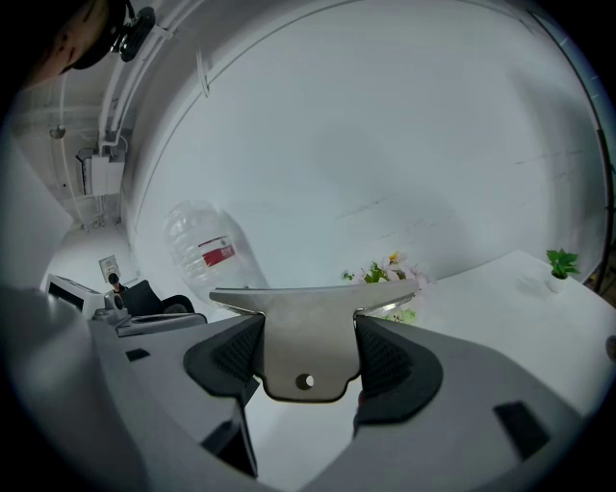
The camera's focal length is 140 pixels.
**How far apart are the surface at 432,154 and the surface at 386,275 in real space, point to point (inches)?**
It comes to 16.9 in.

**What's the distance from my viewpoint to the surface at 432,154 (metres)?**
0.339 m or so.

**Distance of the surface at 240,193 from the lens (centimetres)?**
Estimated at 62.3 cm.

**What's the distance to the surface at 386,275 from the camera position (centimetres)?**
Maybe 30.5 cm.

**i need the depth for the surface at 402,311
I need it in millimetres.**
That's 247 mm.

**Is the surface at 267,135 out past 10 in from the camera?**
Yes.

